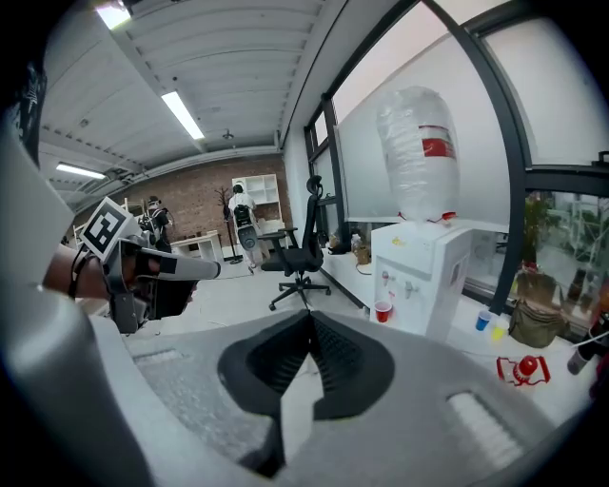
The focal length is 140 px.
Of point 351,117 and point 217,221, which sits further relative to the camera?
point 217,221

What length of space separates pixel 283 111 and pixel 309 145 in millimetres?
831

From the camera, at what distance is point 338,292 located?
1605 millimetres

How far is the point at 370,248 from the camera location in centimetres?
148.4

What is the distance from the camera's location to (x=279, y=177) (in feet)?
10.816

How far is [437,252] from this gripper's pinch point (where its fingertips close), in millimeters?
404

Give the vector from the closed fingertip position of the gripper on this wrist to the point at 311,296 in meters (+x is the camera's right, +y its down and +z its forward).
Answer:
(0.050, 0.583, 1.488)

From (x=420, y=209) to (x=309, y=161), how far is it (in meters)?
2.490

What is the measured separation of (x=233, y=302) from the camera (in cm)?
157.5

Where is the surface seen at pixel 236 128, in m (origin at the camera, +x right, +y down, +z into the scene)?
(-1.470, -2.309, 2.349)

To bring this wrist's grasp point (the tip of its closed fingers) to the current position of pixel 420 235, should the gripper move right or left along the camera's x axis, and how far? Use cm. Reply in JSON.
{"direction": "right", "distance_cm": 33.4}

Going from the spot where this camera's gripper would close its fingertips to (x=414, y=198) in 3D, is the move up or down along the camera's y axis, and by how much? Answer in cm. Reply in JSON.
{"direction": "up", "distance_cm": 19.1}

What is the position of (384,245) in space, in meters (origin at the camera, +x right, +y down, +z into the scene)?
(0.285, 0.018, 0.498)

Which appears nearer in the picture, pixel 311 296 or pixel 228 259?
pixel 311 296

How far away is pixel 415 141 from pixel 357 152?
1.266 meters

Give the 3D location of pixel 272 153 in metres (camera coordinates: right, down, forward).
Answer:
(-0.866, -2.147, 3.174)

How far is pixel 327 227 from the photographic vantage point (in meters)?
2.703

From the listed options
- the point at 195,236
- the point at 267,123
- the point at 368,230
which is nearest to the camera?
the point at 368,230

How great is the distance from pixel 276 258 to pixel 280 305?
1.729 feet

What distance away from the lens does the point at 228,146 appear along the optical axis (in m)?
2.899

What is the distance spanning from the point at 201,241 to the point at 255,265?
1352 millimetres

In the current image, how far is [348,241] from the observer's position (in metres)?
1.860

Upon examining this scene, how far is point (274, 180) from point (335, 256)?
247.2 cm

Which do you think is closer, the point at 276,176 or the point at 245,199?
the point at 245,199

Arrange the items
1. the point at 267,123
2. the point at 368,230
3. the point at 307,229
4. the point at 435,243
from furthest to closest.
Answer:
the point at 267,123
the point at 368,230
the point at 307,229
the point at 435,243

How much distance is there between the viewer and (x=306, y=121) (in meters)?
2.207

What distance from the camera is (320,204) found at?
8.179ft
